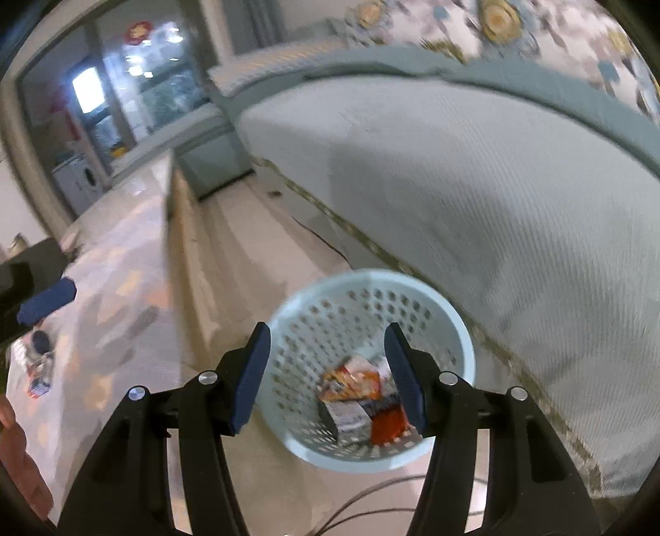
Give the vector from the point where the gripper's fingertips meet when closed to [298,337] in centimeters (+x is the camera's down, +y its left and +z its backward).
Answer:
(7.0, 5.1, -25.2)

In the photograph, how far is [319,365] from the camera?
1.431ft

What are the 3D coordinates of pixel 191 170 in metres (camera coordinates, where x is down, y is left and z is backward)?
(-0.495, 0.700, -1.074)

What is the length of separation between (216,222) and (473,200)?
106.8 centimetres

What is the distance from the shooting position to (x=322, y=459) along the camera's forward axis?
0.209m

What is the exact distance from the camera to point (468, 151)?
24.5 centimetres

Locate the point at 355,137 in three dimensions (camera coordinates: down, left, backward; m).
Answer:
(-0.205, -0.040, -0.359)

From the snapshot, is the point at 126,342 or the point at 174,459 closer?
the point at 174,459

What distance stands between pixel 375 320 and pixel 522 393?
14.76 inches

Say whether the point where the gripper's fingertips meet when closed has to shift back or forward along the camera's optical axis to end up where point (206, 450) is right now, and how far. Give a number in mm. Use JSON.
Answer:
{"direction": "back", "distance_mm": 81}

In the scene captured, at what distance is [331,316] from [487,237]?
0.875 ft

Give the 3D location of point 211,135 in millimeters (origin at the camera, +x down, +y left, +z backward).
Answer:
(-645, 577, -1020)

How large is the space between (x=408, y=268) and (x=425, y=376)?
355 millimetres

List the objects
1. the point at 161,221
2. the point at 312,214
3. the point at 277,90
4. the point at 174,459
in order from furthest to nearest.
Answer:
the point at 277,90, the point at 312,214, the point at 161,221, the point at 174,459

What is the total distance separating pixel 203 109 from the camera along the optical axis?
126.5cm

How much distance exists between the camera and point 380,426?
36.4 cm

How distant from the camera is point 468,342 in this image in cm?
26.9

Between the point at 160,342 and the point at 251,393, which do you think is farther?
the point at 160,342

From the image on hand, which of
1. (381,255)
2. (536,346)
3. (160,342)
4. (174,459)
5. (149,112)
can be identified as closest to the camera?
(174,459)

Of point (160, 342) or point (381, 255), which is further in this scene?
point (381, 255)

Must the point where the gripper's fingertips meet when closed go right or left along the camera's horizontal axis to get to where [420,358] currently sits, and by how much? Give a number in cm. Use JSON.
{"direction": "right", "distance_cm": 3.4}

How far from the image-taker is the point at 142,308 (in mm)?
210

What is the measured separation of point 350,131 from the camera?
1.219 feet

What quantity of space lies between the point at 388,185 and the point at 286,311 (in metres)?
0.228

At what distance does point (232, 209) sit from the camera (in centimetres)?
110.5

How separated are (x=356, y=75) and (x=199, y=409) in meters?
0.945

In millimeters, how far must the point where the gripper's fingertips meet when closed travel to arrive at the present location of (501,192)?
218
